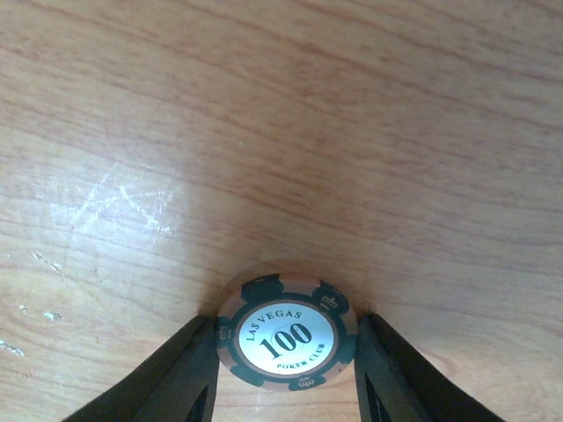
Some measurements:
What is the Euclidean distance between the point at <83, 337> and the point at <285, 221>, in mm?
Somewhere around 68 mm.
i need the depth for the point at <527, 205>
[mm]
The point at <527, 205> sits about 80 mm away.
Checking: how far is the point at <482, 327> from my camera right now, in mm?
Around 95 mm.
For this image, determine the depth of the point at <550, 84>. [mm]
Depth: 69 mm.
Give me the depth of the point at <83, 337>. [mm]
About 97 mm.
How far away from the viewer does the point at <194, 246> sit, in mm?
I'd say 85 mm.
